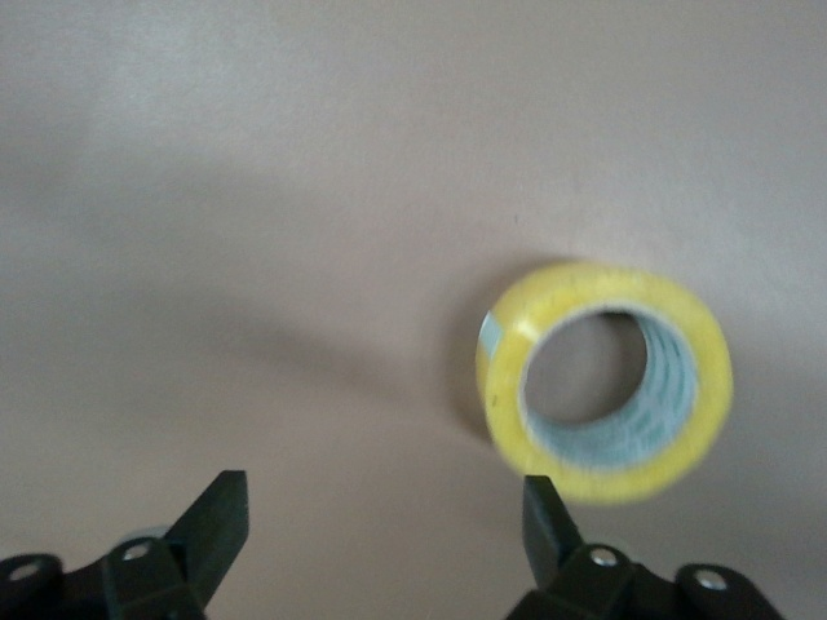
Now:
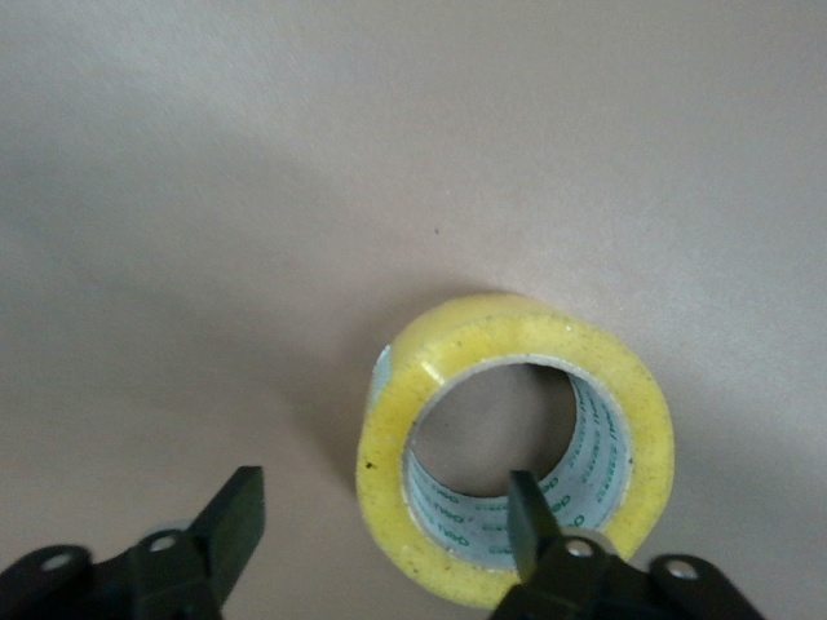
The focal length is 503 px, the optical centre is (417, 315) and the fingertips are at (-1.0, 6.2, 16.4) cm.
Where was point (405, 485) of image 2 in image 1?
[522, 413]
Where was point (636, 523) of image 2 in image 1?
[708, 425]
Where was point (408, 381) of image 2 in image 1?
[516, 336]
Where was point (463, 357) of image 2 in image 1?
[555, 311]
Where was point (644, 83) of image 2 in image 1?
[671, 76]
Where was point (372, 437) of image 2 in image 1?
[494, 381]
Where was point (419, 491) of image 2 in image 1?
[532, 418]
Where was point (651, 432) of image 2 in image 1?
[711, 354]
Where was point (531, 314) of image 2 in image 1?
[604, 272]
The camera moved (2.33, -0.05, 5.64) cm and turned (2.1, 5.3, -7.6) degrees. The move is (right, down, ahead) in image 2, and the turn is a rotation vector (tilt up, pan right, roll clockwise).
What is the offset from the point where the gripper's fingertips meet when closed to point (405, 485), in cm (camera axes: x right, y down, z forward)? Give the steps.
Same point in image 1: (522, 413)
Lens distortion: small
Without the rotation = (522, 413) rotated by (-2.1, -5.3, 7.6) degrees = (460, 441)
Parallax in x = 460 − 405 = 55 px
Pixels from centre = 460 − 417 = 43 px
Depth = (focal length × move right − pixels from centre × move ahead) / parallax = (503 × 2.33 − 43 × 5.64) / 55 = (1171.99 − 242.52) / 55 = 929.47 / 55 = 16.9 cm
Right of the camera = (x − centre x) × depth / focal length = (405 − 417) × 16.9 / 503 = -0.4 cm
Down from the camera = (y − centre y) × depth / focal length = (485 − 315) × 16.9 / 503 = 5.7 cm
From the fingertips = (right, down, depth) − fingertips = (-0.4, 5.7, 16.9) − (-1.0, 6.2, 16.4) = (0.6, -0.5, 0.5) cm
Would the fingertips close on that exact spot? maybe
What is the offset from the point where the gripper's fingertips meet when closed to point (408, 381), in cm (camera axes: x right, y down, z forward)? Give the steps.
Same point in image 1: (516, 336)
Lens distortion: small
Without the rotation = (516, 336) rotated by (-2.1, -5.3, 7.6) degrees = (464, 364)
Parallax in x = 464 − 408 = 56 px
Pixels from centre = 464 − 417 = 47 px
Depth = (focal length × move right − pixels from centre × move ahead) / parallax = (503 × 2.33 − 47 × 5.64) / 56 = (1171.99 − 265.08) / 56 = 906.91 / 56 = 16.2 cm
Right of the camera = (x − centre x) × depth / focal length = (408 − 417) × 16.2 / 503 = -0.3 cm
Down from the camera = (y − centre y) × depth / focal length = (381 − 315) × 16.2 / 503 = 2.1 cm
From the fingertips = (right, down, depth) − fingertips = (-0.3, 2.1, 16.2) − (-1.0, 6.2, 16.4) = (0.7, -4.1, -0.2) cm
Would the fingertips close on that exact spot? no
